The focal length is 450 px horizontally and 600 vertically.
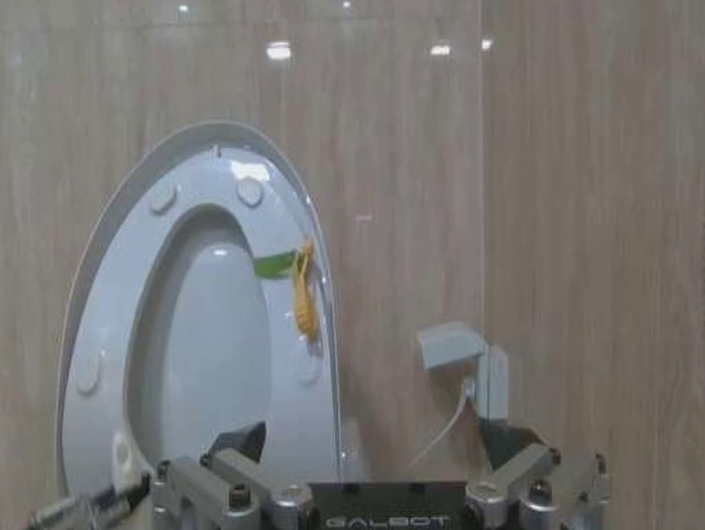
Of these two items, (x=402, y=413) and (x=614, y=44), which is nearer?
(x=614, y=44)

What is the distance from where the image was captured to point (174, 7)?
3.094ft

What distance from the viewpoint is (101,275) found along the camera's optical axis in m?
0.635

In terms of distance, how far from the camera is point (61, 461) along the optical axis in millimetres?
589

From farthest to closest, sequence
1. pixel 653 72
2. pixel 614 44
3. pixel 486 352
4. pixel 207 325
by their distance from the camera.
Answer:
pixel 486 352, pixel 207 325, pixel 614 44, pixel 653 72

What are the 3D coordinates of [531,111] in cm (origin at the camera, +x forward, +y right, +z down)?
(69.7, 28.0, -18.0)

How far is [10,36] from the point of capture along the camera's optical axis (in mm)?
952

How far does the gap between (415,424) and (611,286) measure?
0.551 metres

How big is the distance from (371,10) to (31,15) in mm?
716

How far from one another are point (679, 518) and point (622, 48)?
0.353 m

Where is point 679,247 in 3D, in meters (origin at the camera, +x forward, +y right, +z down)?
(0.381, 0.286, -0.011)

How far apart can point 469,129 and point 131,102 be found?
2.343ft

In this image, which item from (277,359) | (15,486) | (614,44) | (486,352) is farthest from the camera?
(15,486)

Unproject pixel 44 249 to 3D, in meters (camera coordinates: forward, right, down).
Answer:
(0.957, -0.664, -0.025)

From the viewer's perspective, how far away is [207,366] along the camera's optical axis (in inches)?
26.05

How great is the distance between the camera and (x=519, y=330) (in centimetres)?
74.8

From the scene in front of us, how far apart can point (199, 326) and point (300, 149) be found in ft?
1.293

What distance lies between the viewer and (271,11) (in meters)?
0.940

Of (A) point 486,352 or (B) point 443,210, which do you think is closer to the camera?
(A) point 486,352

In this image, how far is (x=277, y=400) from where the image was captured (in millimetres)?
583

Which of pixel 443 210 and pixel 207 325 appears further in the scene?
pixel 443 210

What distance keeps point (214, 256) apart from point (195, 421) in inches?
7.43

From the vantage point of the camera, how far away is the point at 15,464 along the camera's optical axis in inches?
37.56
